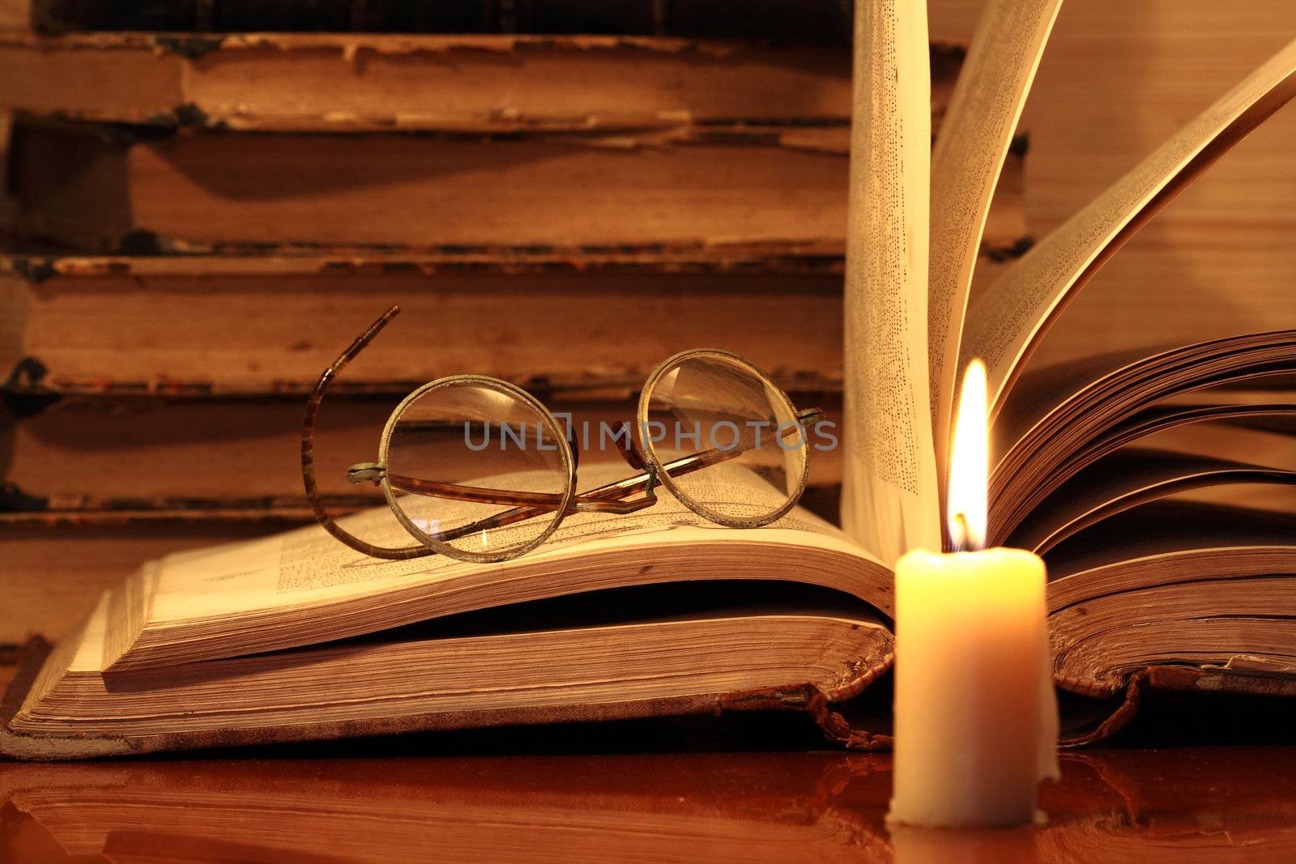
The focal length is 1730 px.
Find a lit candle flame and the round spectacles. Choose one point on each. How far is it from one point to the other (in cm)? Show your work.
Lit candle flame: at (969, 464), depth: about 26.0 cm
Round spectacles: at (531, 455), depth: about 34.6 cm
Offset across the image: about 7.1 cm
Depth offset = 34.6 - 26.0 = 8.6 cm
Total distance = sqrt(offset across the image^2 + depth offset^2) = sqrt(7.1^2 + 8.6^2) = 11.2 cm
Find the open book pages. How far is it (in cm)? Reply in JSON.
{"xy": [440, 587], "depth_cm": 30.6}
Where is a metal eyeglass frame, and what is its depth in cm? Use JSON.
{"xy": [531, 500], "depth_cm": 34.5}
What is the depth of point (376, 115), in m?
0.42
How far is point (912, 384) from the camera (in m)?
0.31
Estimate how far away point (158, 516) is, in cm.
42.7
